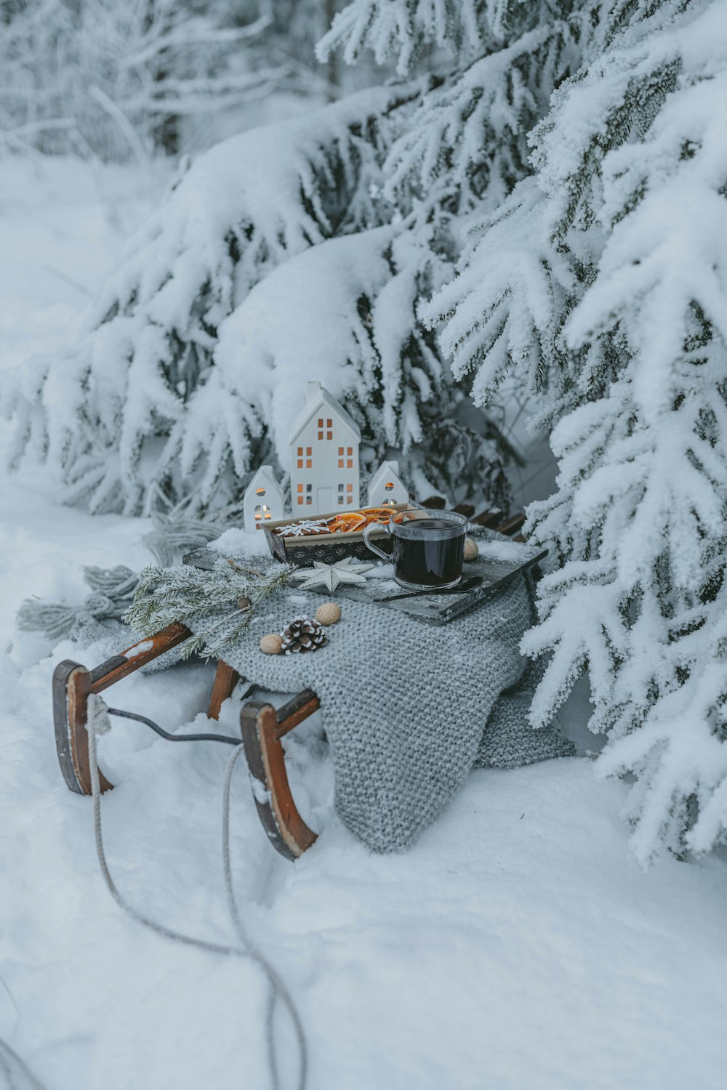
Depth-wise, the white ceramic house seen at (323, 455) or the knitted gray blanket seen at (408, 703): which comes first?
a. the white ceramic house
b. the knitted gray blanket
b
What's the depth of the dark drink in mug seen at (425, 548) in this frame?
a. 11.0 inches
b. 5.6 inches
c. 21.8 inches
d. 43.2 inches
d
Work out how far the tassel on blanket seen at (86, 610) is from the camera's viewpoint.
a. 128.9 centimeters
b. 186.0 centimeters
a
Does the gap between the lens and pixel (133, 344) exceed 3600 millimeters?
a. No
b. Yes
a
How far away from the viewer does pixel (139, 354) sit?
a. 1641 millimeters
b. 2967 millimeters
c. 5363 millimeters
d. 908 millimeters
a
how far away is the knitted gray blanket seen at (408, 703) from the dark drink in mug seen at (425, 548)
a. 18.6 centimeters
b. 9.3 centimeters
a
